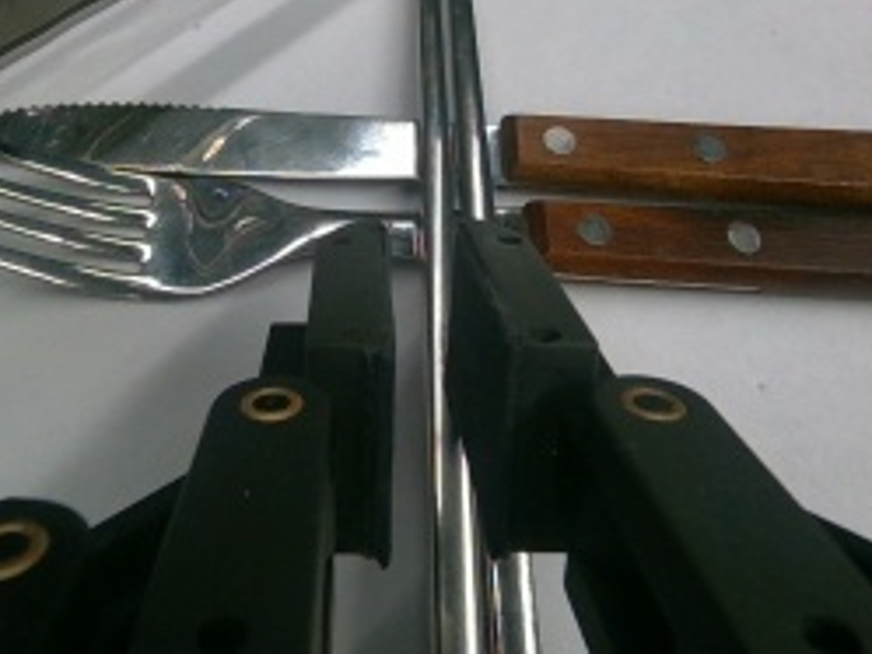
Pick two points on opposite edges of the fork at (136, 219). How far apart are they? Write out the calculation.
Real size ≈ 2.2 cm
Opposite edges: (120, 296), (146, 176)
Size in pixels = √((146 - 120)² + (296 - 176)²) = 123 px
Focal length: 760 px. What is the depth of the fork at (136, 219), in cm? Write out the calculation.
Depth = focal length × real size / size in pixels = 760 × 2.2 / 123 = 13.6 cm
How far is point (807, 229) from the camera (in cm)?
13.3
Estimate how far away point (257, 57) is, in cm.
15.5
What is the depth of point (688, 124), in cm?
14.1
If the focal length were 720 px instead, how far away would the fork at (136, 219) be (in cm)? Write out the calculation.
Depth = focal length × real size / size in pixels = 720 × 2.2 / 123 = 12.9 cm
